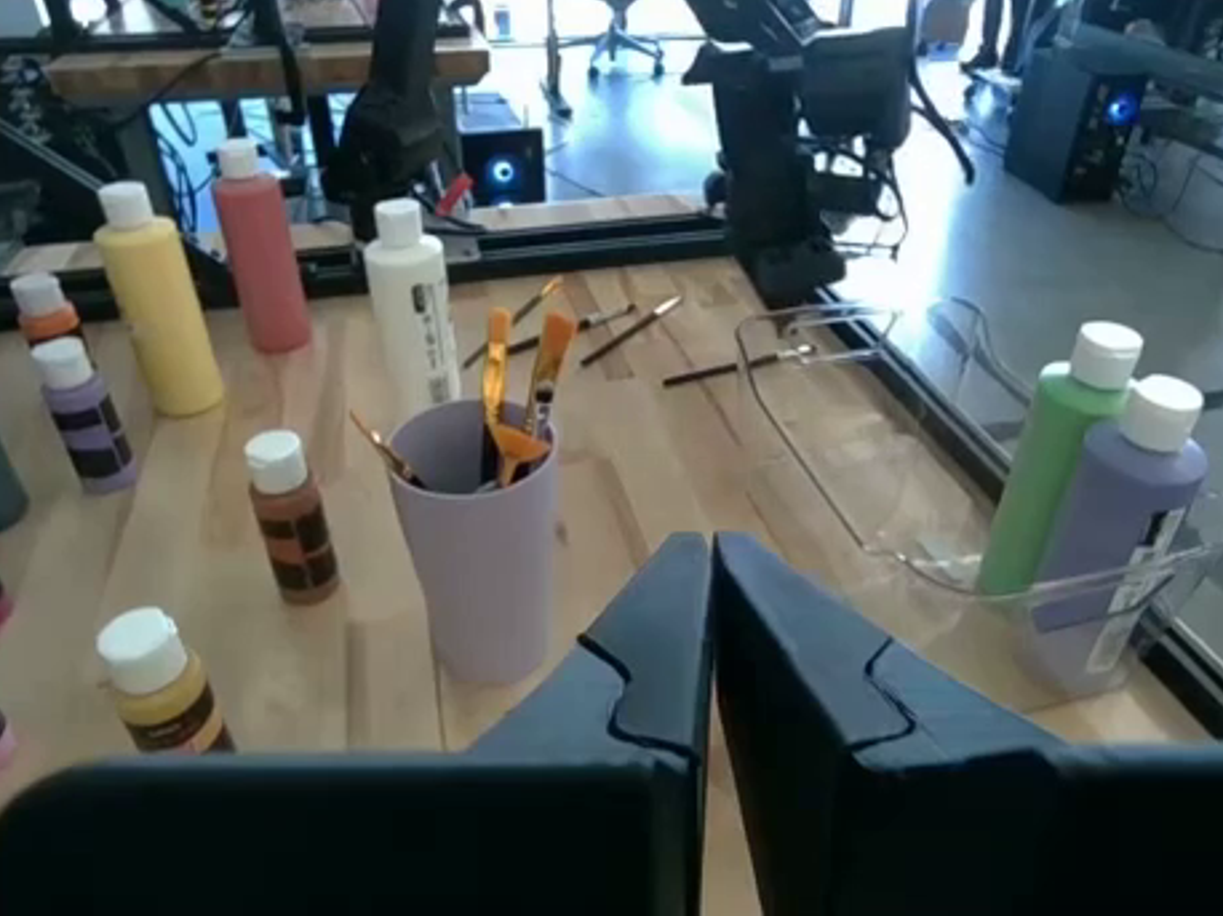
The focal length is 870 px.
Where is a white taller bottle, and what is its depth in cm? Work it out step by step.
Position in the image: (401, 257)
Edges: (376, 313), (447, 302)
Size in the image = √((447 - 376)² + (313 - 302)²) = 72 px
Physical size ≈ 4.5 cm
Distance from the camera = focal length × physical size / size in the image = 870 × 4.5 / 72 = 54.4 cm
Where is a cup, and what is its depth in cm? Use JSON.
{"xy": [479, 532], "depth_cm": 37.8}
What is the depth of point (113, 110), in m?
1.568
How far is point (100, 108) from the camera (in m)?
1.559
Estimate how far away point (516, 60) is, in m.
4.172
